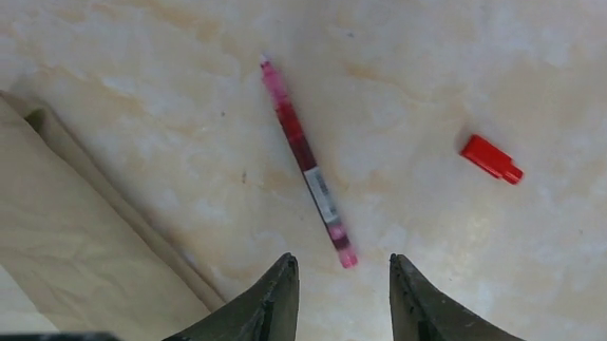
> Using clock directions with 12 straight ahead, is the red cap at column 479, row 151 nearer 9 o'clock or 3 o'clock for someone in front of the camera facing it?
9 o'clock
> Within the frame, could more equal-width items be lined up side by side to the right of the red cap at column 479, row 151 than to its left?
No
